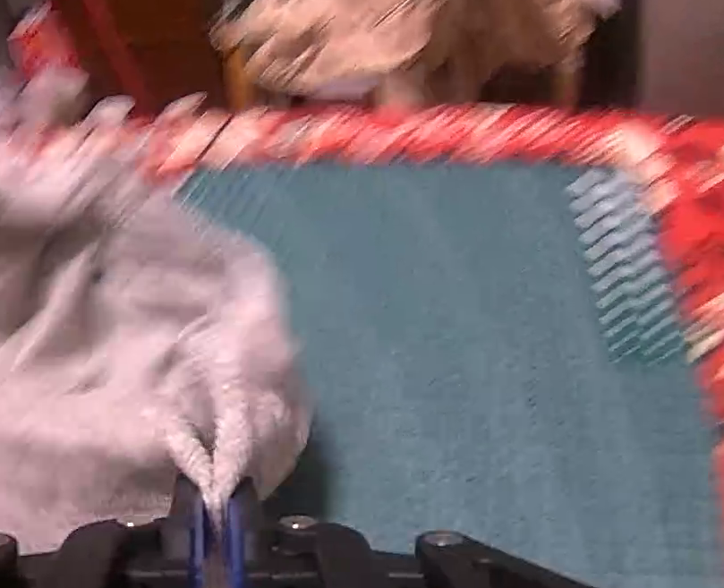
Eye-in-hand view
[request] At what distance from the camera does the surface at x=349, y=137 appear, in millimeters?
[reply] ~471 mm
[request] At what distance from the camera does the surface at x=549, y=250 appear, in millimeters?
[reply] ~334 mm
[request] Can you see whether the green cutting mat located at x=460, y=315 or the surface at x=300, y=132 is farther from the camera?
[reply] The surface at x=300, y=132
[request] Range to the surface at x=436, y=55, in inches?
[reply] ~39.1 in
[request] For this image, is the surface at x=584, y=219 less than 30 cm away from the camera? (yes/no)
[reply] No
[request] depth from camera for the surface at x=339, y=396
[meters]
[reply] ~0.262 m
